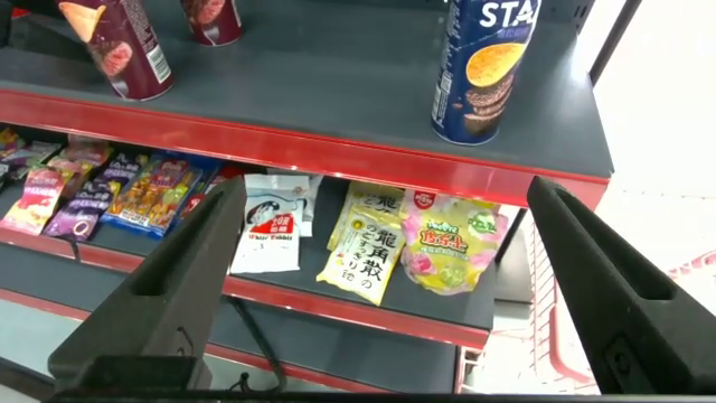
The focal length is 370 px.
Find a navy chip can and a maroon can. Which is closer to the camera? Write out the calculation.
Navy chip can: at (490, 24), depth ≈ 25.3 cm
Maroon can: at (107, 21), depth ≈ 34.4 cm
Comparison: 25.3 < 34.4
Closer: navy chip can
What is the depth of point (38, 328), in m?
1.17
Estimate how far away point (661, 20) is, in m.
0.62
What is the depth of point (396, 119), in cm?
37.2
